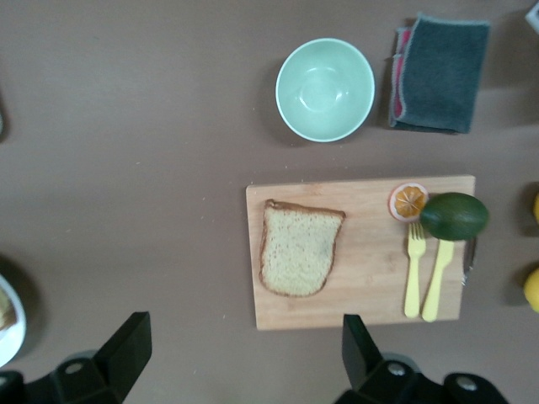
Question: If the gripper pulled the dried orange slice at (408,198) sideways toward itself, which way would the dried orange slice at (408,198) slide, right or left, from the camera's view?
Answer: left

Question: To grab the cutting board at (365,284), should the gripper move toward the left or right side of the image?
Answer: right

